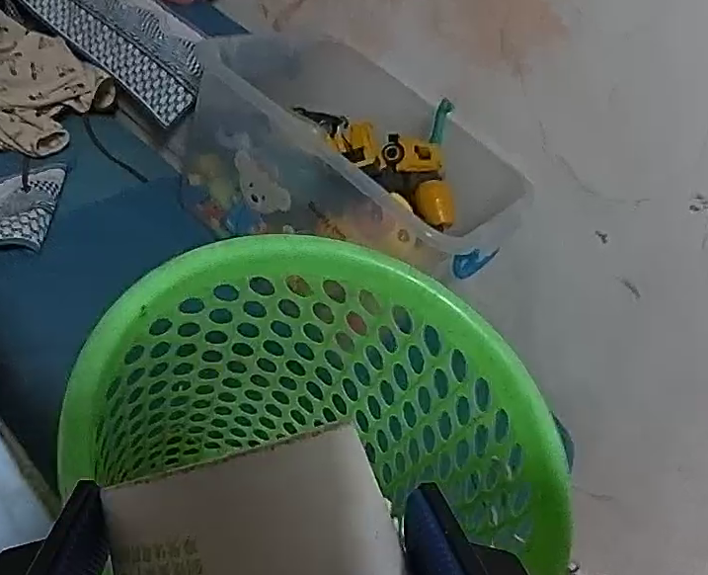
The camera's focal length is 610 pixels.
What's the camera depth reading for the point at (299,35), in meters?
0.963

Looking at this photo, what's the depth of the point at (76,179), in meters?
0.814

Camera-to-point at (486,562) range, in meters?
0.087

depth check: the point at (360,340) vs the point at (357,72), which is farther
point at (357,72)

